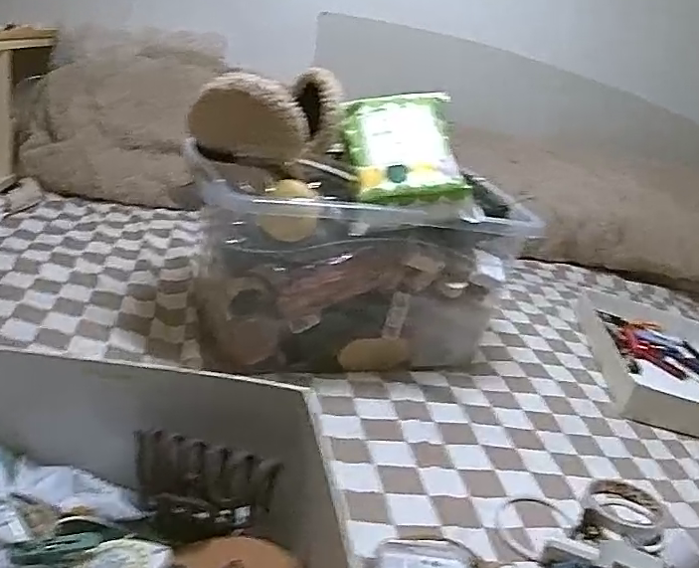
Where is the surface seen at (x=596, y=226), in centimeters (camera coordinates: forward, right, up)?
(117.2, 50.4, 13.4)

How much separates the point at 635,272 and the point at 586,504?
0.842 meters

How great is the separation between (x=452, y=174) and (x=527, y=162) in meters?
0.713

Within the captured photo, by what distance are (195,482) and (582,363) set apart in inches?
25.16

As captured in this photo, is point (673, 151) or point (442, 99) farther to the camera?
point (673, 151)

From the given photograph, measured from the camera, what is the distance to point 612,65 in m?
1.415

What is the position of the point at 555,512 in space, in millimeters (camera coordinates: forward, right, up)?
(500, 193, -191)

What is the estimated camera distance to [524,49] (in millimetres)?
1381

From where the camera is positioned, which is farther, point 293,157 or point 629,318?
point 629,318

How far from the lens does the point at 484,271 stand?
686 millimetres

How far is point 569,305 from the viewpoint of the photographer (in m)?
1.008

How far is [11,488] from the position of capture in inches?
12.09

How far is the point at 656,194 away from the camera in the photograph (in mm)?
1245

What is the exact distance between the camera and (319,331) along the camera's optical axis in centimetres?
65.3

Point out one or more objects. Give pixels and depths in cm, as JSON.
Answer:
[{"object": "white open cardboard box", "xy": [334, 555], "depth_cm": 27.3}]

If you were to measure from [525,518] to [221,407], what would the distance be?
287 mm

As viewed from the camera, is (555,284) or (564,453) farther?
(555,284)

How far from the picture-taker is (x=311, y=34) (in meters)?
1.314
